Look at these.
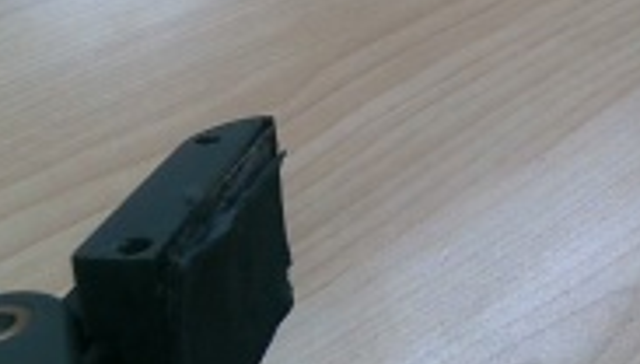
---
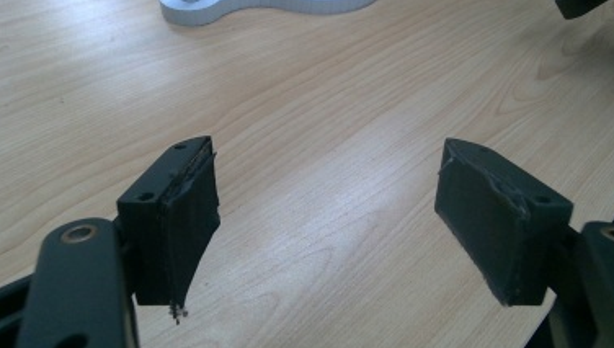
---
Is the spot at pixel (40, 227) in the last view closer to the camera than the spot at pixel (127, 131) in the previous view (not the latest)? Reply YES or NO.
YES
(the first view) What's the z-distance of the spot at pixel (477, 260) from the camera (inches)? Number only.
9
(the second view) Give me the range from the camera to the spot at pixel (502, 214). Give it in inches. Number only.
3
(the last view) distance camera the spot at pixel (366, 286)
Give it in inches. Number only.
8
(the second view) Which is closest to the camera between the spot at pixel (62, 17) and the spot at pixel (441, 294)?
spot at pixel (441, 294)
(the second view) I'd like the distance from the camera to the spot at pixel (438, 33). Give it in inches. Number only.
13
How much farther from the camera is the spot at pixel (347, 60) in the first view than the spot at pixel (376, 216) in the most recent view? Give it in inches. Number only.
2
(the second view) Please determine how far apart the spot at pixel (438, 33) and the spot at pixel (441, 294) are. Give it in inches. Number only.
10
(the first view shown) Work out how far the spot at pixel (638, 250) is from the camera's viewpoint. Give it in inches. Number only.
8
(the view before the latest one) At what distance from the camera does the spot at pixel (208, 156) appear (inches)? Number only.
4
